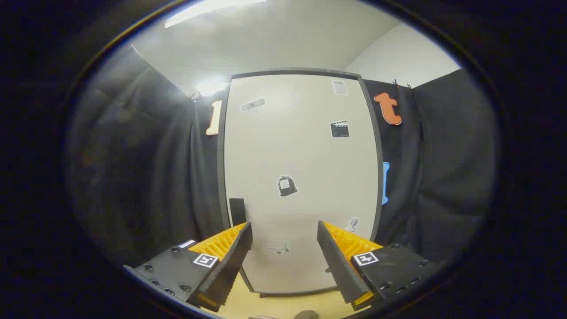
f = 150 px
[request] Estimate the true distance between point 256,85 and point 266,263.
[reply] The distance from point 256,85 to point 266,263 is 49.7 cm.
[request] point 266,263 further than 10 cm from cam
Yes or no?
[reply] yes
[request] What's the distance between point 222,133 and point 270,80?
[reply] Straight-line distance, point 222,133 to point 270,80: 19.5 cm.
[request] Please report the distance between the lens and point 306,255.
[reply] From where the picture was taken, point 306,255 is about 26.9 cm away.
